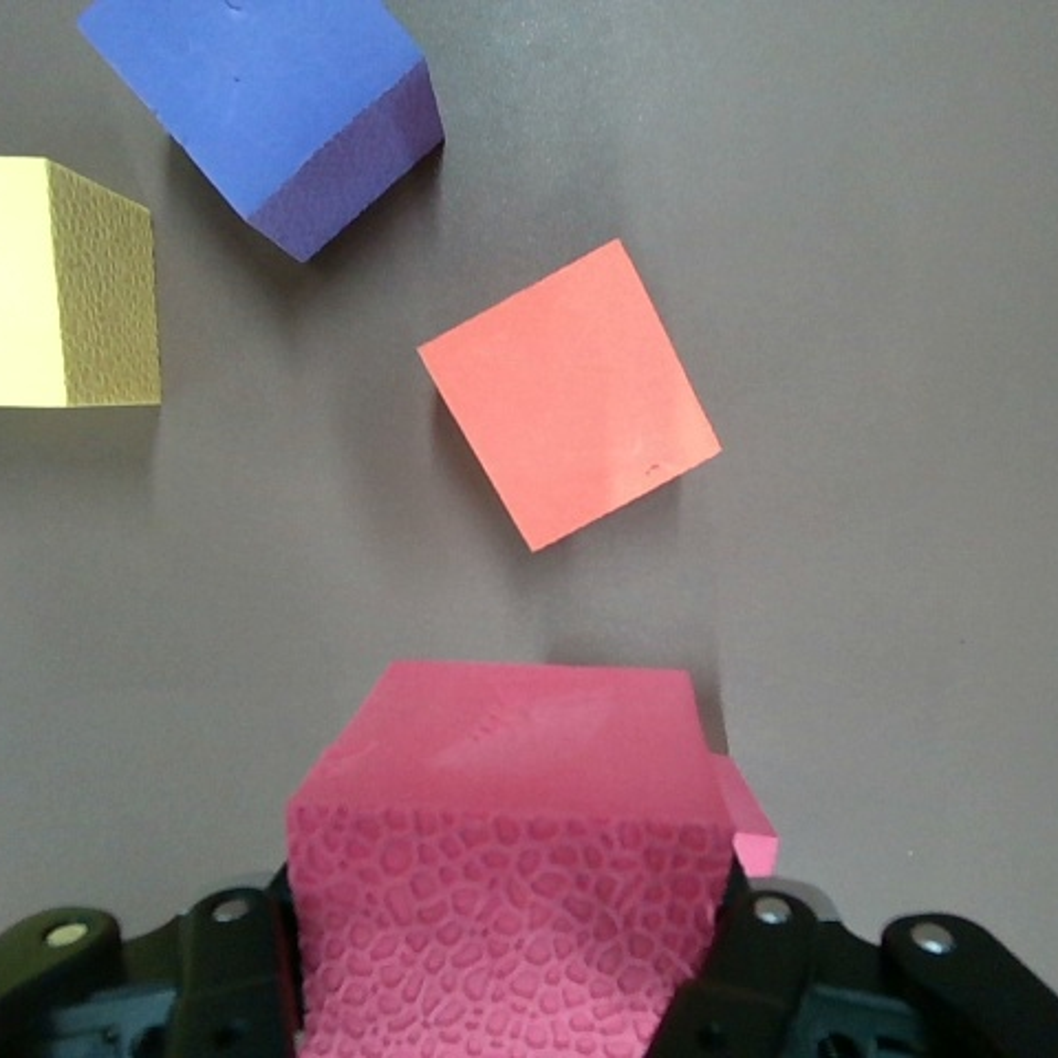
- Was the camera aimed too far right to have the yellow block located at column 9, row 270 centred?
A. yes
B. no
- A
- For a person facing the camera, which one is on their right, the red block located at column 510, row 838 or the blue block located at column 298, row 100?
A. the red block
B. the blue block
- B
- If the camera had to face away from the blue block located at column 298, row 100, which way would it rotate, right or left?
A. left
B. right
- B
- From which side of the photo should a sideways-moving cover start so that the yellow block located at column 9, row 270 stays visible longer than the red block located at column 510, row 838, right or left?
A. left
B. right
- B
